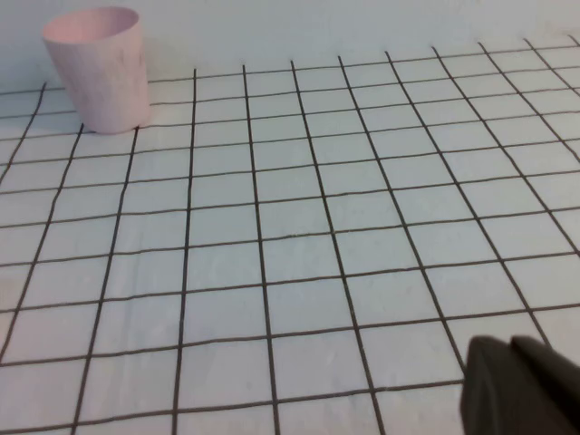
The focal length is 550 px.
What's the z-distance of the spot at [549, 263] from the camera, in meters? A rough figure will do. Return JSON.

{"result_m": 0.34}

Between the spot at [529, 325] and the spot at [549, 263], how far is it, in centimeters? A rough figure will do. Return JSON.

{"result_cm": 6}

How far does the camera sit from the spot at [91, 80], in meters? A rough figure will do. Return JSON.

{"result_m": 0.45}

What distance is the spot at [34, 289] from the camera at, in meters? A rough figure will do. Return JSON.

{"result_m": 0.33}

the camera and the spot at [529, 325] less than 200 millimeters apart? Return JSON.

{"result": false}

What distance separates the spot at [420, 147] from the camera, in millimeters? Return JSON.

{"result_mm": 438}

